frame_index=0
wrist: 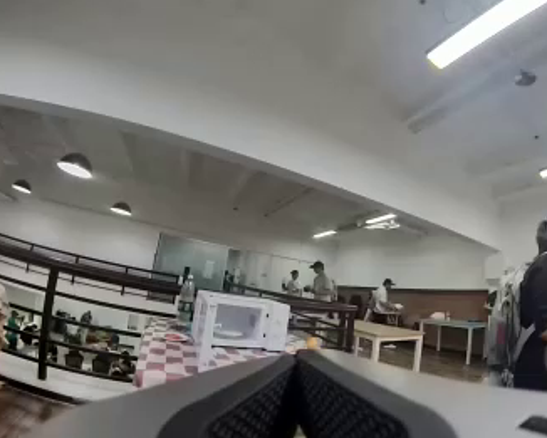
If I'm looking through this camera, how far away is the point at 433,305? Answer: 485 cm
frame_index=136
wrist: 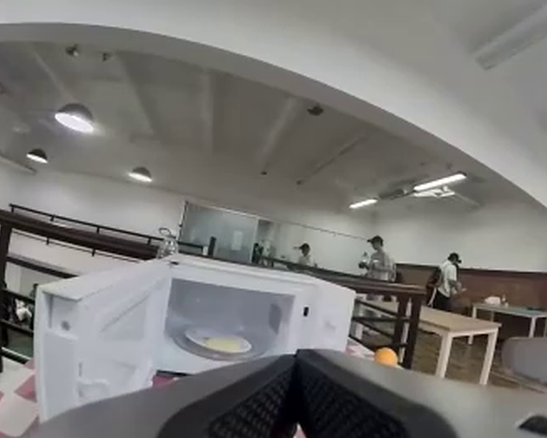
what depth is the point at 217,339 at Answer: 58 cm
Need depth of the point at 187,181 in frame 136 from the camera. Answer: 524 cm
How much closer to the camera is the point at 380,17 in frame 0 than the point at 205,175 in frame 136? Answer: 336 cm
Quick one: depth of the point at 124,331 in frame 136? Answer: 26 cm
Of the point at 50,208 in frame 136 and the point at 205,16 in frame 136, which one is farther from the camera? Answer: The point at 50,208 in frame 136
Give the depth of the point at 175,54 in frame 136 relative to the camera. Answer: 136 cm
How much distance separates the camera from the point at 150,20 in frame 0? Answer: 200 cm
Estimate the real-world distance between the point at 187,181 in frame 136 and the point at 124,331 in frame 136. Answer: 533 cm
